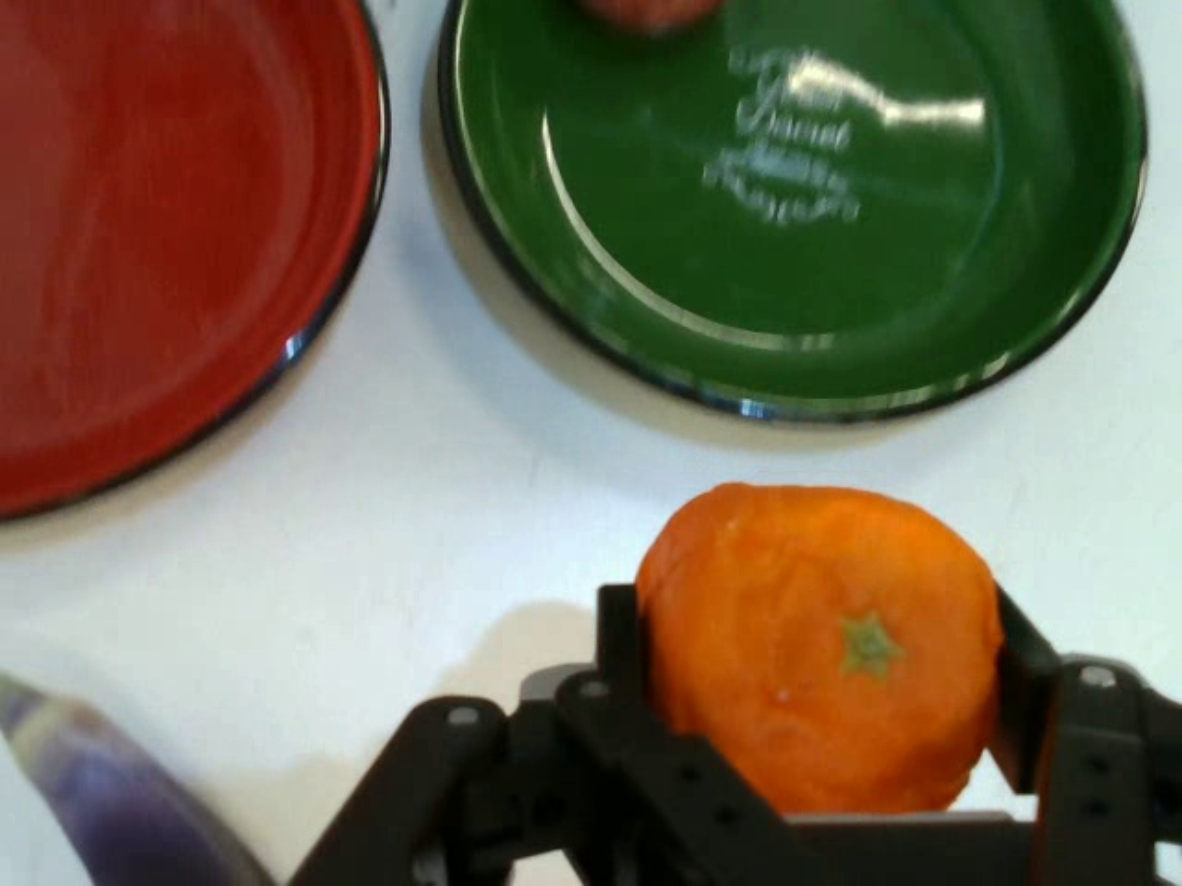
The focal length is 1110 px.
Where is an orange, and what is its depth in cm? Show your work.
Pixel: (817, 645)
Endpoints: (651, 647), (1000, 647)
Apparent size = 1000 - 651 = 349 px
Real size ≈ 4.7 cm
Distance from the camera = focal length × real size / apparent size = 1110 × 4.7 / 349 = 14.9 cm
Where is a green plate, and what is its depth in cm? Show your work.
Pixel: (961, 279)
Endpoints: (470, 211), (1138, 211)
Apparent size = 1138 - 470 = 668 px
Real size ≈ 20.8 cm
Distance from the camera = focal length × real size / apparent size = 1110 × 20.8 / 668 = 34.6 cm
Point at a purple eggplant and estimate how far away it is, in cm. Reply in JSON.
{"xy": [104, 803], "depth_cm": 28.6}
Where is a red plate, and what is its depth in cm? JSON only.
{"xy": [167, 240], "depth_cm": 34.8}
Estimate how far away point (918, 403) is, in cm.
33.4
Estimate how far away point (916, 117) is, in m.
0.39
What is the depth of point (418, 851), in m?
0.11
